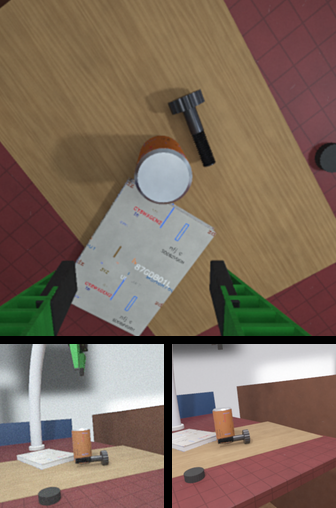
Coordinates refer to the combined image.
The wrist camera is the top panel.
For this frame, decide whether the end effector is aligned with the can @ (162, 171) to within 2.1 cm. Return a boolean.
true

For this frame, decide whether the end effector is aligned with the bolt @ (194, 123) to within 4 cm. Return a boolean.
false

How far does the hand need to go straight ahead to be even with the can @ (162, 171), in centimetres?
20.1 cm

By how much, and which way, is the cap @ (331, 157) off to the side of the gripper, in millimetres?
right 259 mm

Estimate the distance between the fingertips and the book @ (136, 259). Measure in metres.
0.350 m

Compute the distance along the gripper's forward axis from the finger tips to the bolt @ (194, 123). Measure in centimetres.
29.0 cm

